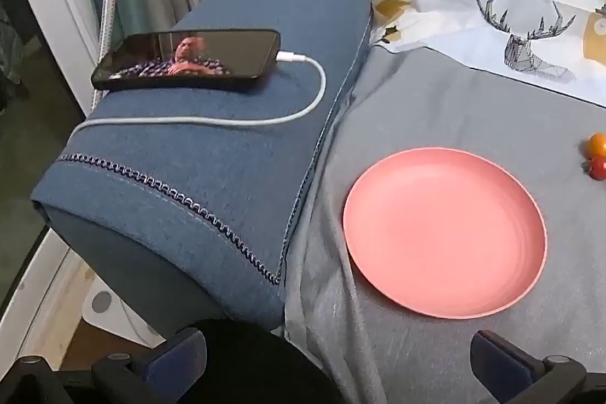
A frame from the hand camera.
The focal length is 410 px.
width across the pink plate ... 201 millimetres
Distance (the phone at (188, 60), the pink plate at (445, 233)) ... 287 millimetres
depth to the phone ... 300 millimetres
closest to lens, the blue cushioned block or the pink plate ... the blue cushioned block
